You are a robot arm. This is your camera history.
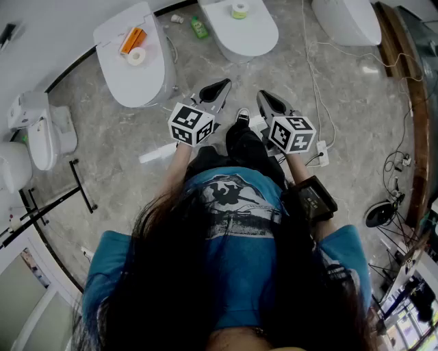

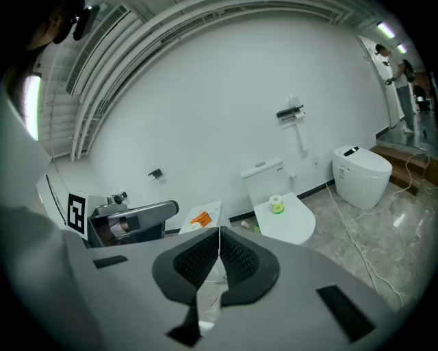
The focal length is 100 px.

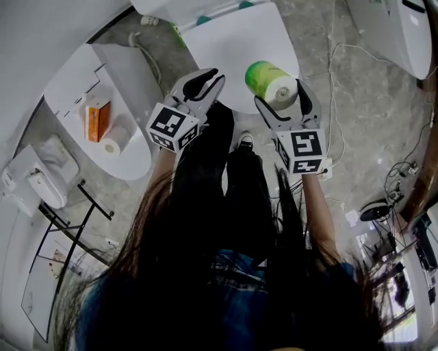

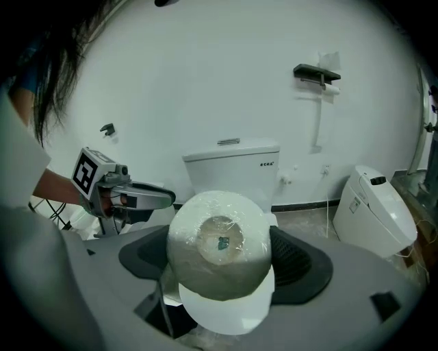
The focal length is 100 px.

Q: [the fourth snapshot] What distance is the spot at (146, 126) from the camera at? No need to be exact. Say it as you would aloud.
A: Twenty-seven inches.
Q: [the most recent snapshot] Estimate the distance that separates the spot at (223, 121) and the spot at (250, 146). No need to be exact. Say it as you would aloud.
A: Fourteen inches.
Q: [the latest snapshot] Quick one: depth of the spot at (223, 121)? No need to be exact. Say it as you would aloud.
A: Twenty-three inches.
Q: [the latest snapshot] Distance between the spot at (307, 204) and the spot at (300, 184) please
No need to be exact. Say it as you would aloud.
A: Eleven inches.
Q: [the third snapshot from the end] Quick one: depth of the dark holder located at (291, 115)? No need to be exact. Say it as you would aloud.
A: Thirty-four inches.
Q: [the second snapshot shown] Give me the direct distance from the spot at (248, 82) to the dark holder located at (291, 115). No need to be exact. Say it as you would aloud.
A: Twenty-two inches.
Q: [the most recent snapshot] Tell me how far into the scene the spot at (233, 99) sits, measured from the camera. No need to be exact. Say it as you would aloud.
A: Twenty inches.
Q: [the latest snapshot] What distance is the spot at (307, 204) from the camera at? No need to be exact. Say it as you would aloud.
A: Thirty-one inches.
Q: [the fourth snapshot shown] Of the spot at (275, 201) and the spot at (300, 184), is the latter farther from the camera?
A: No.
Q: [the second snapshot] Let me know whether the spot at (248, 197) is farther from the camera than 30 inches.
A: Yes.
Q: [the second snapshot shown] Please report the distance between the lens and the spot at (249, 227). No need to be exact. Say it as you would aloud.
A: Forty-seven inches.
